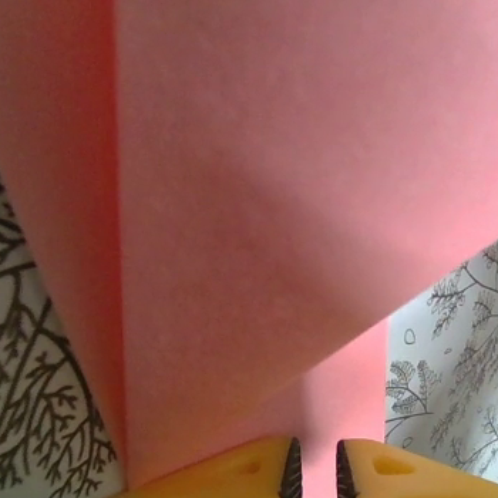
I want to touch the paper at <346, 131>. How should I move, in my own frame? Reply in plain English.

Reaching the paper at <346, 131> means the fingers travel 0.4 centimeters to the right, 5.4 centimeters up and 0.8 centimeters forward.

